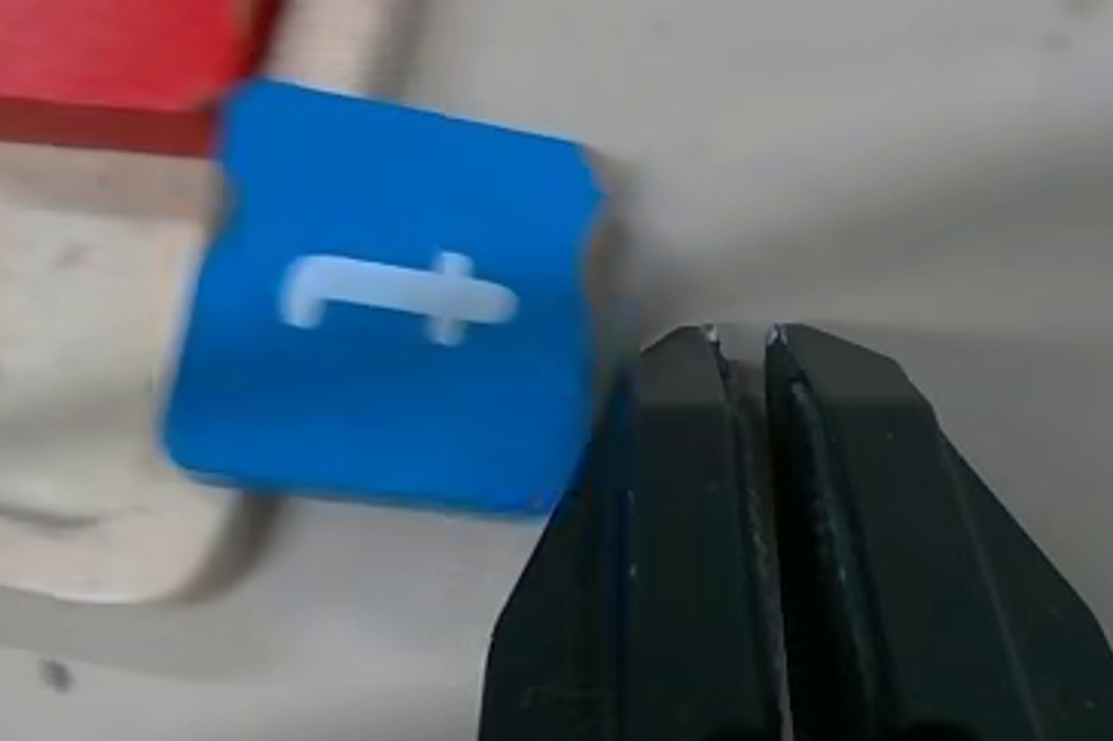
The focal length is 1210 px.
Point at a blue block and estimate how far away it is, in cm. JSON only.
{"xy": [391, 346], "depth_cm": 9.4}
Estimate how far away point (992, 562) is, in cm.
6.9
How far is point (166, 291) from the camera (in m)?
0.106
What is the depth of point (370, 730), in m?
0.096
